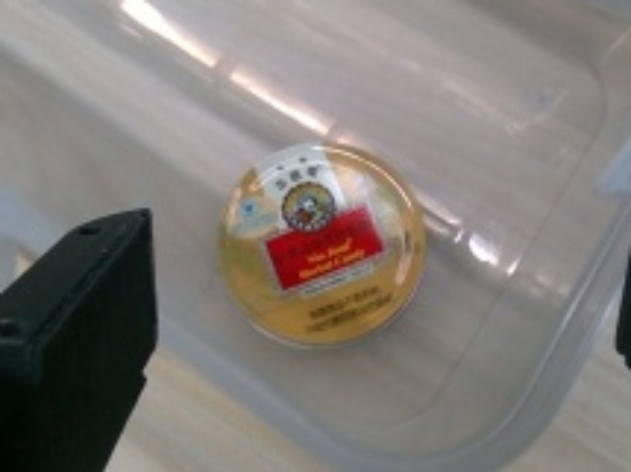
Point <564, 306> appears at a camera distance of 23.5 cm.
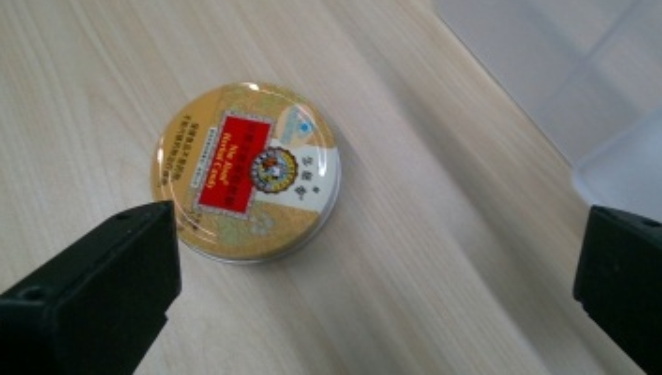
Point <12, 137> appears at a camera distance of 18.4 cm.
